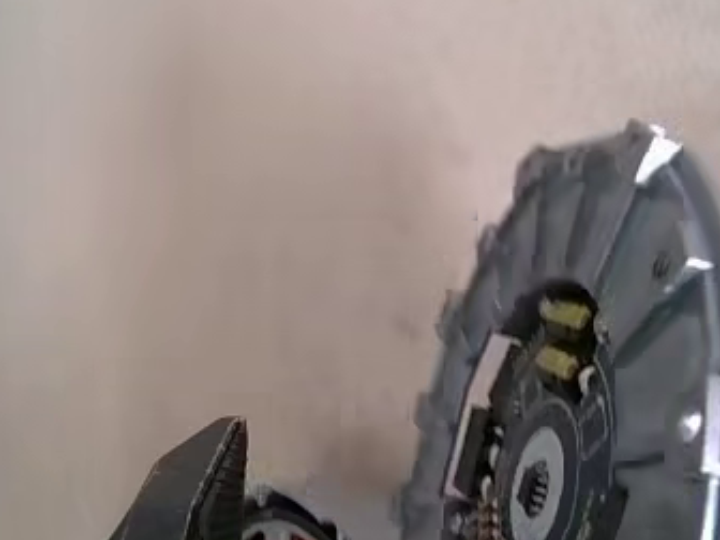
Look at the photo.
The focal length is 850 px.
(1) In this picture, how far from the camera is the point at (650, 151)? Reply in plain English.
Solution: Somewhere near 7 centimeters.
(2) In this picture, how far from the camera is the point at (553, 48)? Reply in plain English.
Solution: Somewhere near 16 centimeters.
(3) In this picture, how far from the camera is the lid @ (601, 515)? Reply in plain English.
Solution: Somewhere near 7 centimeters.
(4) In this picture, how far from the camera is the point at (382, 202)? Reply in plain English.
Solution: Somewhere near 20 centimeters.
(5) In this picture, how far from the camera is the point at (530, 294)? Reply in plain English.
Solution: Somewhere near 10 centimeters.
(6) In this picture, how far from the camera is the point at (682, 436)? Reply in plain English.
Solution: Somewhere near 6 centimeters.
